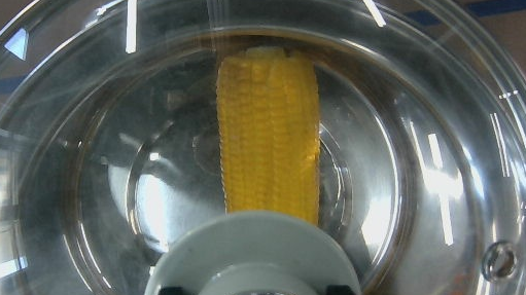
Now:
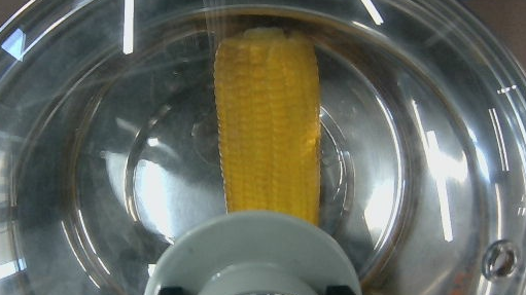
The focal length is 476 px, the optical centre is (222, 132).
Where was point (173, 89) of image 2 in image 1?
[176, 106]
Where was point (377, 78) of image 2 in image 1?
[375, 96]
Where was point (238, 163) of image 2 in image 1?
[239, 178]
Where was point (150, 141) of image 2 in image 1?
[152, 155]
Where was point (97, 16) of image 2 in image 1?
[106, 35]
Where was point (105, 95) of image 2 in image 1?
[110, 108]
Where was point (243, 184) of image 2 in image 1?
[244, 198]
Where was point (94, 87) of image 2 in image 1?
[99, 103]
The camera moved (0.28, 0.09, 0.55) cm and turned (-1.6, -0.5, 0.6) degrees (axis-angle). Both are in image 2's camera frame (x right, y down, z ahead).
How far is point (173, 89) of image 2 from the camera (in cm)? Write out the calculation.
Match in image 1: (176, 106)
Lens distortion: small
Corrected for the turn = (176, 106) rotated by (1.6, 0.5, -0.6) degrees = (180, 93)
Disparity in x = 180 − 173 = 7 px, too small to triangulate
Depth by eye ≈ 27.3 cm
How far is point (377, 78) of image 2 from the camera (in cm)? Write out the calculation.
Match in image 1: (375, 96)
Lens distortion: small
Corrected for the turn = (375, 96) rotated by (1.6, 0.5, -0.6) degrees = (380, 81)
Disparity in x = 380 − 377 = 3 px, too small to triangulate
Depth by eye ≈ 23.4 cm
